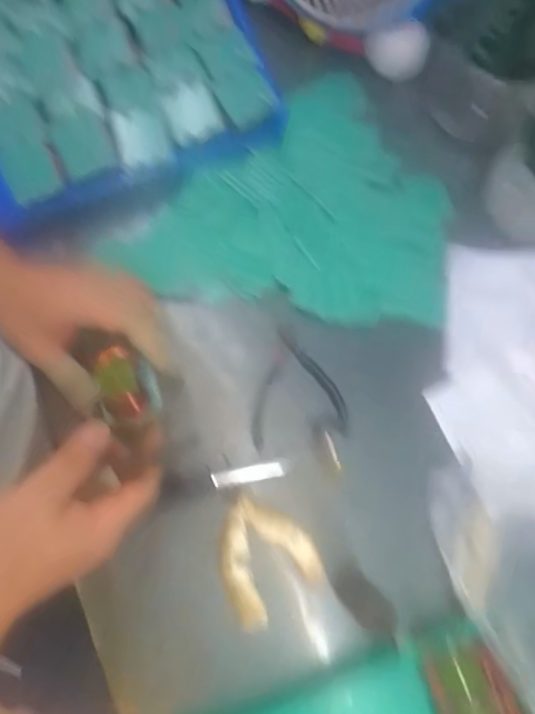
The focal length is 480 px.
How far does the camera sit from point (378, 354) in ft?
1.501

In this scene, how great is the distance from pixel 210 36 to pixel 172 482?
1.357ft

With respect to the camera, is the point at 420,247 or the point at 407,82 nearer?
the point at 420,247

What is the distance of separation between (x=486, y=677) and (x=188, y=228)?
456 mm

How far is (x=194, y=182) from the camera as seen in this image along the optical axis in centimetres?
46.2

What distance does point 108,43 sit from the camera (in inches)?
18.47

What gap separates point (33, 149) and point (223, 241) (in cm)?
18.2

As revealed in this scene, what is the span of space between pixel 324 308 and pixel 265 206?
0.366 ft

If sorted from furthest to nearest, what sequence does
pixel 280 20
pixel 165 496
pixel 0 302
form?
pixel 280 20, pixel 165 496, pixel 0 302

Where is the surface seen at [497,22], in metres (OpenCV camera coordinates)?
(0.181, -0.261, 0.414)

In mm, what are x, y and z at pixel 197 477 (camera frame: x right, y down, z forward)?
(-63, 109, 420)

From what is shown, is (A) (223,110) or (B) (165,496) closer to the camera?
(B) (165,496)

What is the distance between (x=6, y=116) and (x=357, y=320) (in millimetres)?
365

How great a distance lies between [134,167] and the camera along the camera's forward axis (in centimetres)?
45.7

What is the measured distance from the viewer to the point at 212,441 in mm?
432

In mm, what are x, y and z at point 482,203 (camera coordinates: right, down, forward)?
(202, -141, 476)

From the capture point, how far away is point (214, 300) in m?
0.465

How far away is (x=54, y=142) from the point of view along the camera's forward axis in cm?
43.9

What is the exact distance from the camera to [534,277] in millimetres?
473

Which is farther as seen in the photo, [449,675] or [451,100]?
[451,100]

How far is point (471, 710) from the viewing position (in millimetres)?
349

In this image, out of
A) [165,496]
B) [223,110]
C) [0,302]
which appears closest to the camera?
[0,302]

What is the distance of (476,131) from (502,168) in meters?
0.151
